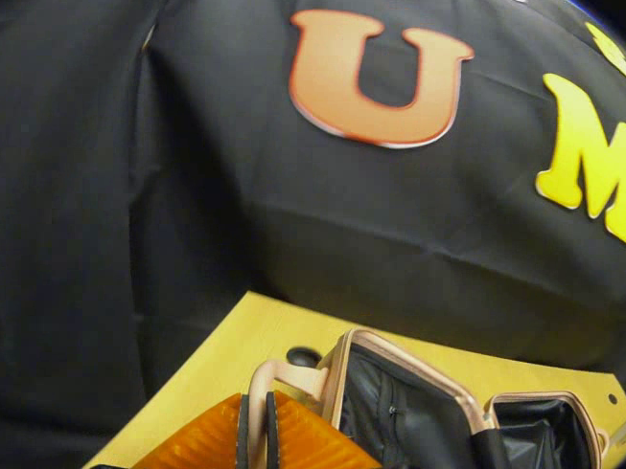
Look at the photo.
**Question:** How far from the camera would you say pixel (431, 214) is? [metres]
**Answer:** 0.434

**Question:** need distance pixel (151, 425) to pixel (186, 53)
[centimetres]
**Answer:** 57.2

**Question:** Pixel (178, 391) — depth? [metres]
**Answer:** 0.242

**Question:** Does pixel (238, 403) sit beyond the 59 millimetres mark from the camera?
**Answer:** Yes.

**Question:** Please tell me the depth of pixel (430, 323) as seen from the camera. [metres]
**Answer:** 0.471

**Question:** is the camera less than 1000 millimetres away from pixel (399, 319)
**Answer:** Yes.

